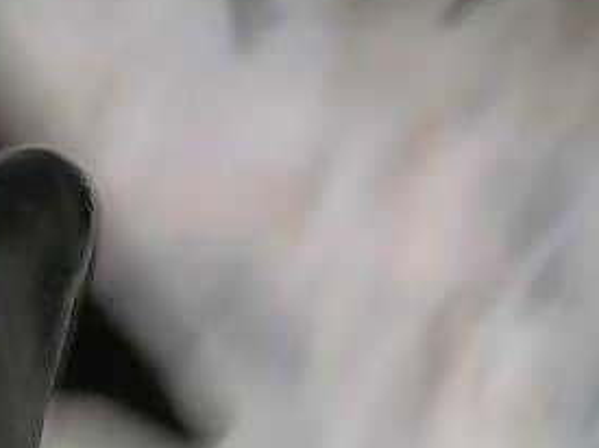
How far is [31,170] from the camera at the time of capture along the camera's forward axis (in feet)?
0.29

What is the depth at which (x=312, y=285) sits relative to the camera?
943 mm

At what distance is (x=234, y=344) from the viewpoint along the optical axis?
89.0cm

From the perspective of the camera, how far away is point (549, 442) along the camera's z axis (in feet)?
3.08

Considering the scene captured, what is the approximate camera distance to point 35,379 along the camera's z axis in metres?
0.08

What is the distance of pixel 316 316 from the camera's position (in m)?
0.93
